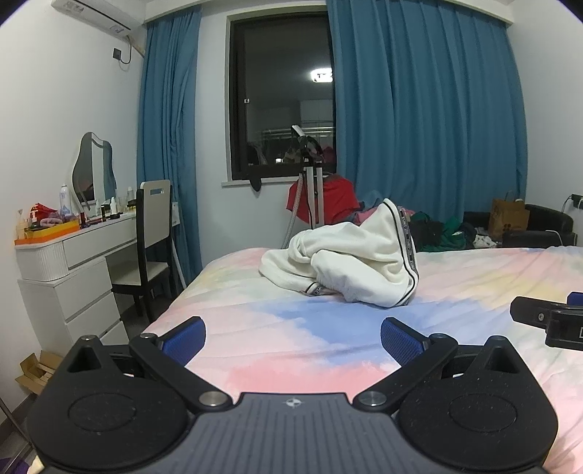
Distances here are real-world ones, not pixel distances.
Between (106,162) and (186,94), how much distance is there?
836 mm

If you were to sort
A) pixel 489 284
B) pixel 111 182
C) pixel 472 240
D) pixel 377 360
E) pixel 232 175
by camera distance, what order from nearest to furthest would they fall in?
1. pixel 377 360
2. pixel 489 284
3. pixel 472 240
4. pixel 111 182
5. pixel 232 175

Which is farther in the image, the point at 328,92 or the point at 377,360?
the point at 328,92

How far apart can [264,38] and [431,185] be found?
185.3 cm

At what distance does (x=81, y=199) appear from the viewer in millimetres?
1327

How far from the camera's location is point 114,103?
4.984 ft

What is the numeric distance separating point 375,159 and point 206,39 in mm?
1775

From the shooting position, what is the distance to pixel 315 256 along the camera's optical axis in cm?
63.8

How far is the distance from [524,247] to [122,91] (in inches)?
115.81

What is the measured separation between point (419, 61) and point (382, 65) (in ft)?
1.05

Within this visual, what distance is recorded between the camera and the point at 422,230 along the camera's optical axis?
4.395 feet

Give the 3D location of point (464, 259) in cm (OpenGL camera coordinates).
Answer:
(54.2, -2.1, -74.6)

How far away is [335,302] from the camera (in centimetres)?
57.6

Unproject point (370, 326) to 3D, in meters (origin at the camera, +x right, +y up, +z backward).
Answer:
(0.141, -0.136, -0.476)

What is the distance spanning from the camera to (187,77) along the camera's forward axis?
1.76m

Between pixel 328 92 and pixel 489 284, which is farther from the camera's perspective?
pixel 328 92

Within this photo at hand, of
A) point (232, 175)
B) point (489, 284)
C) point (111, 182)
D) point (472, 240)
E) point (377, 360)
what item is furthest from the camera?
point (232, 175)

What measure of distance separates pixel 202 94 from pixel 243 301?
2023 millimetres

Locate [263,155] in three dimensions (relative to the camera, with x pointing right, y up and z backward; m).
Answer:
(-0.248, 0.778, -2.094)

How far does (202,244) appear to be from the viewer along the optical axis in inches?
86.92

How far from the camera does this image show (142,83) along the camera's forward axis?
5.791 ft

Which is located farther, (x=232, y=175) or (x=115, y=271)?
(x=232, y=175)

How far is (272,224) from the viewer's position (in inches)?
82.48
